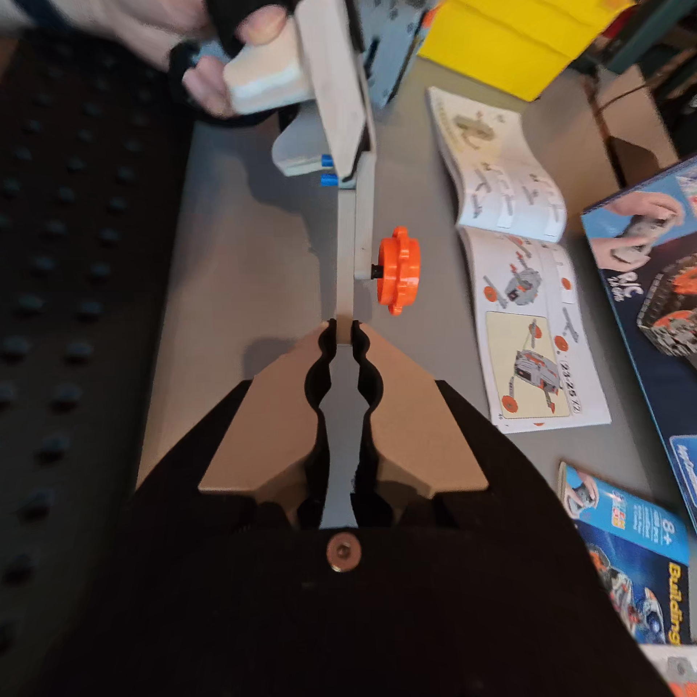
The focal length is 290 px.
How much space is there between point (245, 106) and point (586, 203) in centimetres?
40.1

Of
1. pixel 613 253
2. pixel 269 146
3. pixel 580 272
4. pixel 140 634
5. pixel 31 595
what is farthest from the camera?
pixel 580 272

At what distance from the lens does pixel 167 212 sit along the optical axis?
7.23 inches

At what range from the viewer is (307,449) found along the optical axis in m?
0.072

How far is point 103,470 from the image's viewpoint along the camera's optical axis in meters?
0.134

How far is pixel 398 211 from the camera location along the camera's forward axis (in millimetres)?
259

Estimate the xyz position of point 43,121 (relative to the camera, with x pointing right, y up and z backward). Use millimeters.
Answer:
(-175, 131, -168)

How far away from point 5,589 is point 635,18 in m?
0.889

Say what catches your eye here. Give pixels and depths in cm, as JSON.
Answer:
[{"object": "smaller box", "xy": [633, 547], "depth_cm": 22.2}, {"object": "grey beam", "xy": [345, 264], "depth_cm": 13.5}, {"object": "orange gear", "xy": [399, 269], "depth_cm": 12.4}, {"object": "blue toy box", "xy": [660, 282], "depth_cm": 24.9}, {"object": "black studded mat", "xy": [75, 264], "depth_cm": 15.2}, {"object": "yellow bin", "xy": [509, 49], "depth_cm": 32.4}]

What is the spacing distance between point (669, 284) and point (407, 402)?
1.002 feet

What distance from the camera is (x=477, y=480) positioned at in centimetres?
6.5

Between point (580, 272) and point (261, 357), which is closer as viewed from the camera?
point (261, 357)

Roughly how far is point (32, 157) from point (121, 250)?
0.230 feet

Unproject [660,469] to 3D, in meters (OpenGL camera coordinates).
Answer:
(0.278, -0.108, -0.260)

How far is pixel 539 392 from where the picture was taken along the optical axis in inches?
9.59

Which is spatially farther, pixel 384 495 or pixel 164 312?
pixel 164 312

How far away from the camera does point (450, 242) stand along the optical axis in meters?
0.267

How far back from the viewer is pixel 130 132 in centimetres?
18.2
